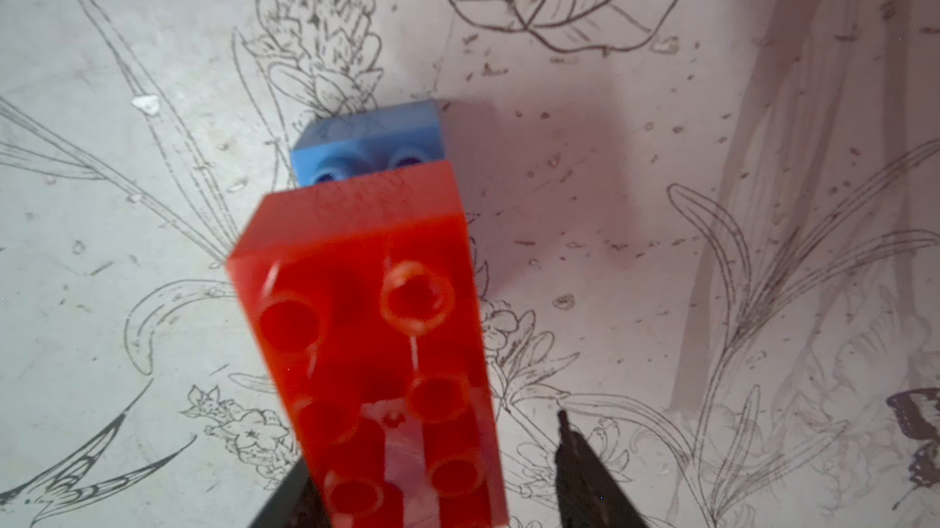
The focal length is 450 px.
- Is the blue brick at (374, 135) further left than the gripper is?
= Yes
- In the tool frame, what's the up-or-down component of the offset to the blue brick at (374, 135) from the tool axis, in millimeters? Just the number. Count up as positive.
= 57
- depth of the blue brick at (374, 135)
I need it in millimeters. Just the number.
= 94
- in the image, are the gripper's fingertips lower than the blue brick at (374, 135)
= Yes
